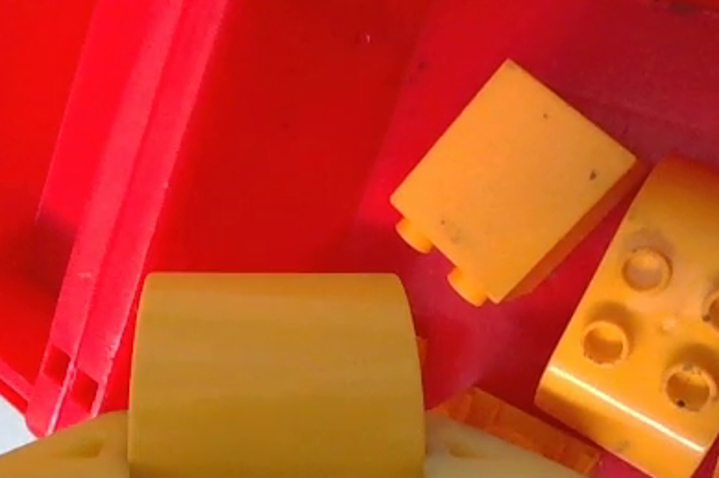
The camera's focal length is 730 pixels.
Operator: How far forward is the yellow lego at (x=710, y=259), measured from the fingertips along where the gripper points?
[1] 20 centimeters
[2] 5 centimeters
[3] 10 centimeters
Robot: 2
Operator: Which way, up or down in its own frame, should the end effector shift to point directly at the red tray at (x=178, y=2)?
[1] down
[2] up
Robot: 2
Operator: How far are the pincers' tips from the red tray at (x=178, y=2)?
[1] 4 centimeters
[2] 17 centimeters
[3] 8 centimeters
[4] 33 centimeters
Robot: 3
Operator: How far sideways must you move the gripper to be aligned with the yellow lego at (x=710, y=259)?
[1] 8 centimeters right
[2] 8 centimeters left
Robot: 1
